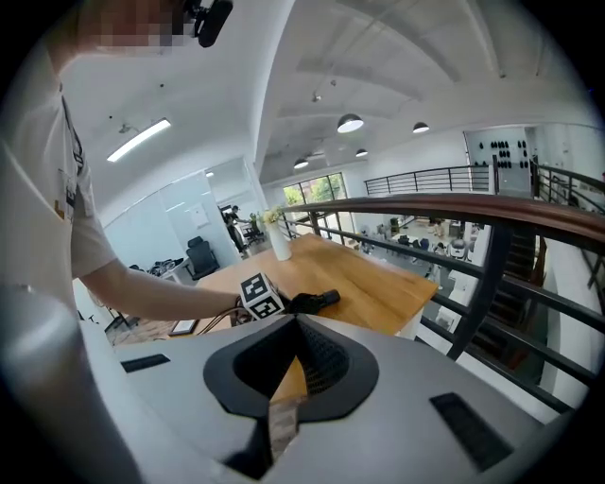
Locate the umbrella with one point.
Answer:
(314,302)

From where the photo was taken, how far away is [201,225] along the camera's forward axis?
2792mm

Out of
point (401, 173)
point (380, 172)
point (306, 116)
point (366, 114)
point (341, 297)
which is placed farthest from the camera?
point (380, 172)

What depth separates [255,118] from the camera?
5.415 ft

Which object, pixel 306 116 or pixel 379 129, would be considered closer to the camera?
pixel 306 116

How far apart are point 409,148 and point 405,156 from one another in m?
0.41

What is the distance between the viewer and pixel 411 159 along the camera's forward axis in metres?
4.72

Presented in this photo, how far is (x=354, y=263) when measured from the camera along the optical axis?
23.86 inches

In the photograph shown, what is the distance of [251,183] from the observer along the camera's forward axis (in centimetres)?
301.1

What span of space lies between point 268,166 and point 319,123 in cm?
270.1

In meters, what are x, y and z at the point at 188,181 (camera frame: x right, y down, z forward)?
(-2.464, -1.314, 2.519)

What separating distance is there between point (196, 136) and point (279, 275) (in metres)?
3.69

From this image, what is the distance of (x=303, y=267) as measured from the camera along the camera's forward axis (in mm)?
736

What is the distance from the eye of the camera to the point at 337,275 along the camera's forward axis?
575 mm

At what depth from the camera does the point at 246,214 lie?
5604mm

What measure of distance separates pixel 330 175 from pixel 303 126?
3.83 m

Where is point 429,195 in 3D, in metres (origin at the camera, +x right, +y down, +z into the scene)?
(0.437, -0.160, 0.379)

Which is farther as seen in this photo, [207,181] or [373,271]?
[207,181]
